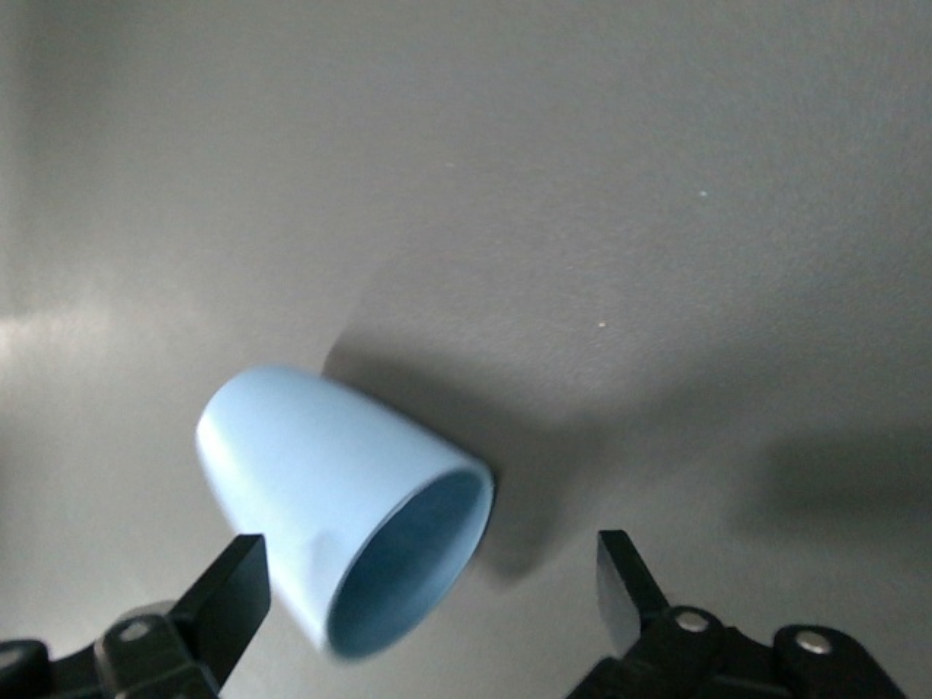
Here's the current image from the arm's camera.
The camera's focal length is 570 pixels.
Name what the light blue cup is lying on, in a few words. A smooth grey surface
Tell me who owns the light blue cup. I can't tell who owns the cup from this photo.
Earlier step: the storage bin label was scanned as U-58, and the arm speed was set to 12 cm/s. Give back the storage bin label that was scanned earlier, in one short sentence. The storage bin label was U-58.
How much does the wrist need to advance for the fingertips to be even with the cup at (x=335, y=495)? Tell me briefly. Around 16 millimetres to go.
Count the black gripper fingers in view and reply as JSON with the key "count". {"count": 2}
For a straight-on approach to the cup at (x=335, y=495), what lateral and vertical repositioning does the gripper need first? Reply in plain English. 32 millimetres to the left and 17 millimetres up, then it's aligned.
